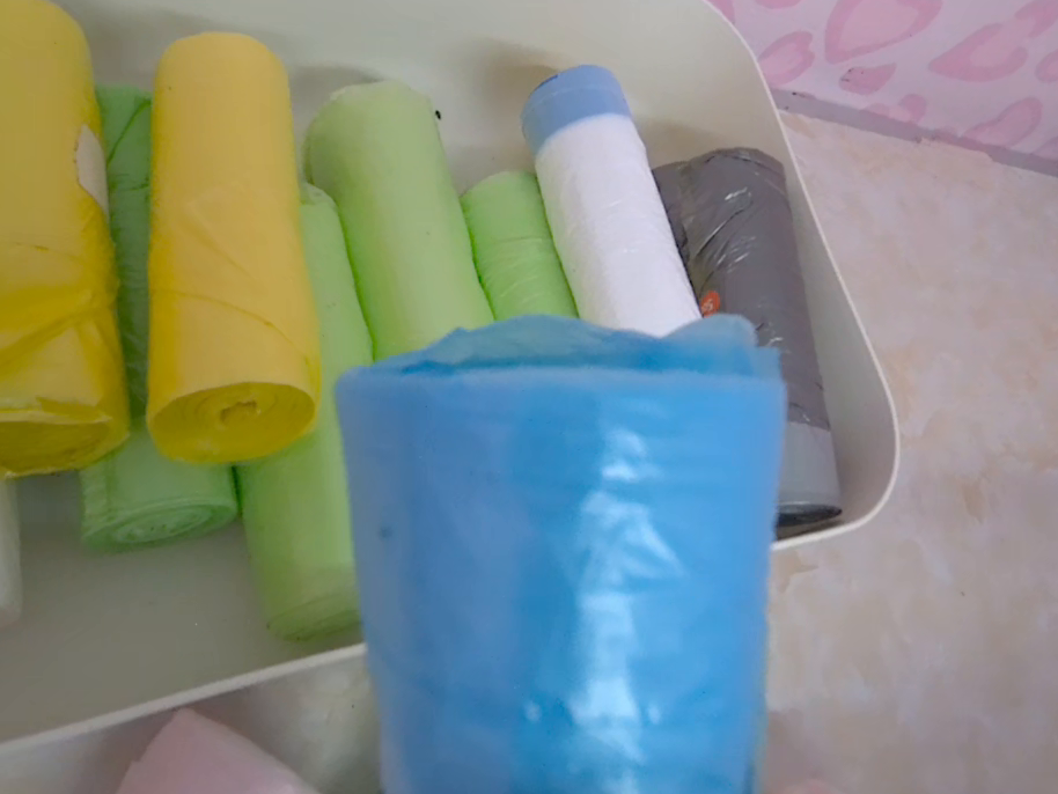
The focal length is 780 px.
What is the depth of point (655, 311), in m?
0.277
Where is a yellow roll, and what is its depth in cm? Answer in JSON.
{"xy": [232, 291], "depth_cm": 21.6}
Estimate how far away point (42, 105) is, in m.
0.223
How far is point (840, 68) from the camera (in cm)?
53.0
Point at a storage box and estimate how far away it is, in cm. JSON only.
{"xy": [139, 632], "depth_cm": 24.6}
